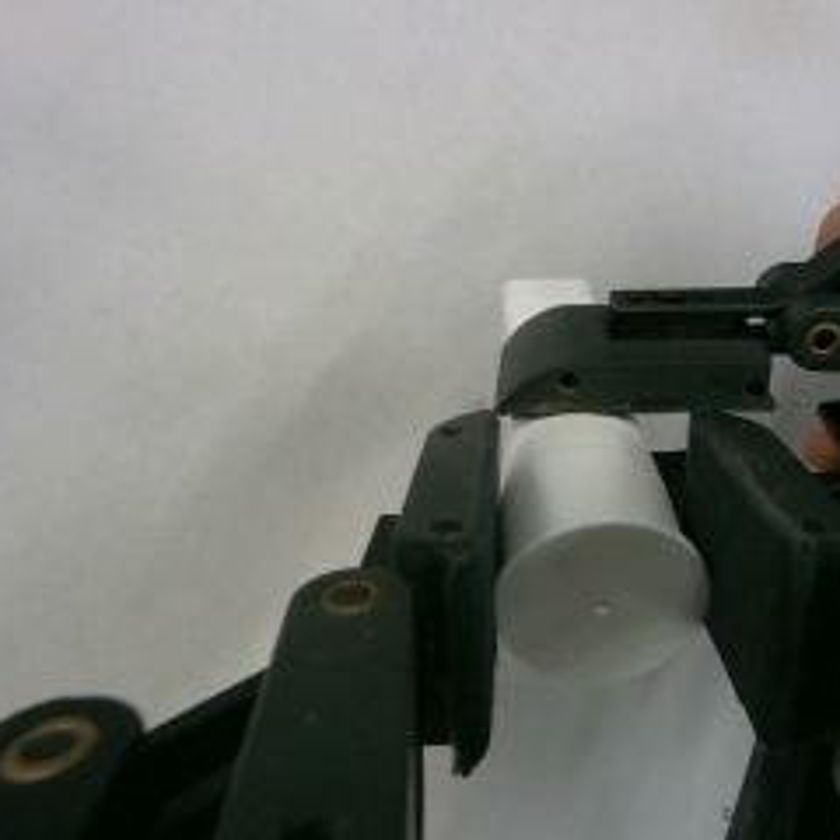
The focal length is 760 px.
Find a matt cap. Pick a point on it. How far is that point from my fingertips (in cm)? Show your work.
Where the fingertips would meet: at (596, 471), depth ≈ 11.4 cm
Matt cap: at (600, 586), depth ≈ 8.4 cm
Ahead = object depth - fingertip depth = 8.4 - 11.4 = -3.0 cm
Right of the fingertips ≈ -0.2 cm
Down from the fingertips ≈ 1.1 cm
Total distance = sqrt(ahead^2 + right^2 + down^2) = sqrt((-3.0)^2 + (-0.2)^2 + 1.1^2) = 3.2 cm
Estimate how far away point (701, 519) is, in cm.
9.0
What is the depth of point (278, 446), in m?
0.184
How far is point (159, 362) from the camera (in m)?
0.181
